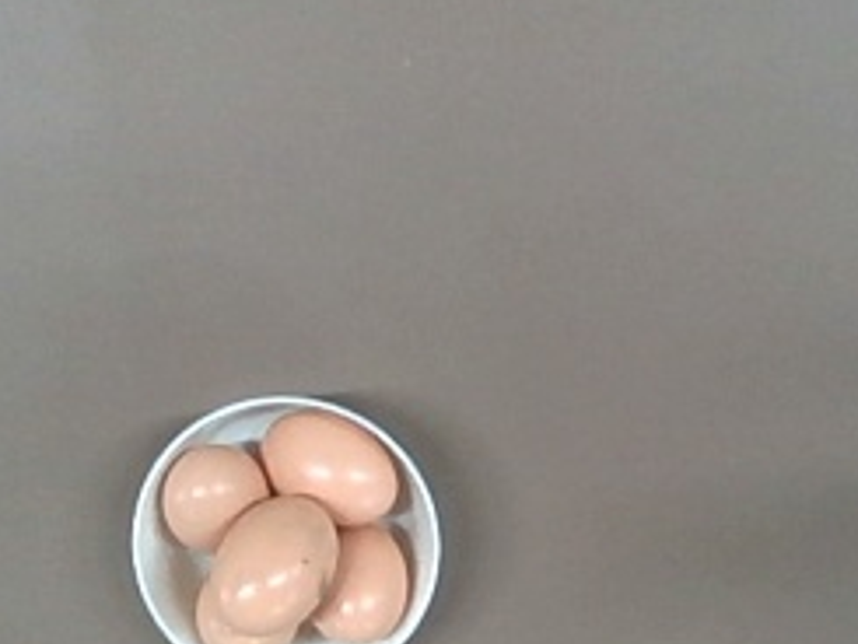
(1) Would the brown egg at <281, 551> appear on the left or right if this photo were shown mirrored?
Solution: Right
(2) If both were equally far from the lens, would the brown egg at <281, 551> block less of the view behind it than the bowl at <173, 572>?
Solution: Yes
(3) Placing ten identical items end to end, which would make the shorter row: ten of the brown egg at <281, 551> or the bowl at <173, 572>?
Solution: The brown egg
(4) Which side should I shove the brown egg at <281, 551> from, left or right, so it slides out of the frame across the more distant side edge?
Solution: Left
